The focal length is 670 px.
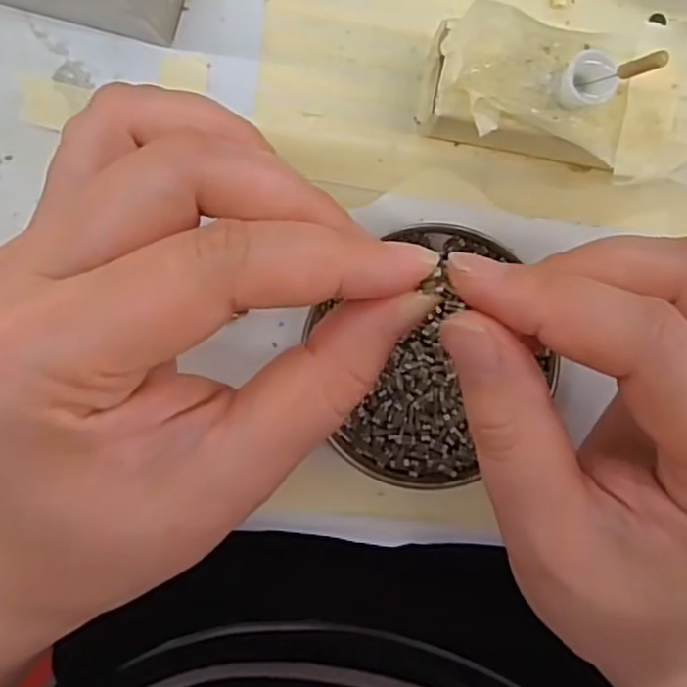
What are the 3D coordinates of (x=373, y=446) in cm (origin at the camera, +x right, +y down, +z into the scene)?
(1.1, 3.0, 21.9)

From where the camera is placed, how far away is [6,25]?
0.209m

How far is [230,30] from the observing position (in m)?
0.209

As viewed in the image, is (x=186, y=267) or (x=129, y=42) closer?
(x=186, y=267)

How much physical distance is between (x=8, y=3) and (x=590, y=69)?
0.179 metres

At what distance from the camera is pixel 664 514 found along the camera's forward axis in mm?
147

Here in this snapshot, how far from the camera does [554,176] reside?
8.36 inches

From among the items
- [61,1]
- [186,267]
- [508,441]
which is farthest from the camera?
[61,1]

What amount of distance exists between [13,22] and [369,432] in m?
0.168

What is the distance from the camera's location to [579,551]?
0.504 ft

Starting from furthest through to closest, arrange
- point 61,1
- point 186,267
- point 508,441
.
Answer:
point 61,1 → point 508,441 → point 186,267

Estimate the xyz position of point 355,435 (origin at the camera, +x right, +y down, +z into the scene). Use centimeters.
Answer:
(0.5, 2.6, 21.9)

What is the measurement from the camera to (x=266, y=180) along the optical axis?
13.7cm

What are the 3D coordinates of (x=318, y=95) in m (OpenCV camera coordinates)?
(-0.008, -0.081, 0.210)

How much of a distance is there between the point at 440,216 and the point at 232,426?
0.102 meters

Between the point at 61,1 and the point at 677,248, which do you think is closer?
the point at 677,248

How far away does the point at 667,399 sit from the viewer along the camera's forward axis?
13.0cm

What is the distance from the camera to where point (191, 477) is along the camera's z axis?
5.88 inches

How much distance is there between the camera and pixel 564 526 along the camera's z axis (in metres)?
0.151

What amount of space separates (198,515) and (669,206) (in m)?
0.173

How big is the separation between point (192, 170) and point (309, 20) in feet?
0.348
